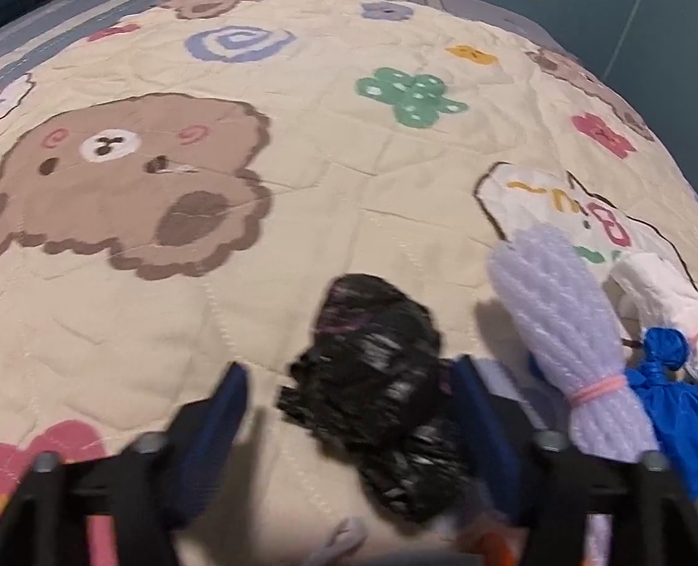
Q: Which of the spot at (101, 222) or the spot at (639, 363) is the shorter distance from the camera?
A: The spot at (639, 363).
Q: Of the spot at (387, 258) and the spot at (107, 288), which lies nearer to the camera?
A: The spot at (107, 288).
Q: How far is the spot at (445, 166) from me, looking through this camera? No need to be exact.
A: Approx. 240 mm.
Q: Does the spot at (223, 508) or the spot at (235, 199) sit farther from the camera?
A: The spot at (235, 199).
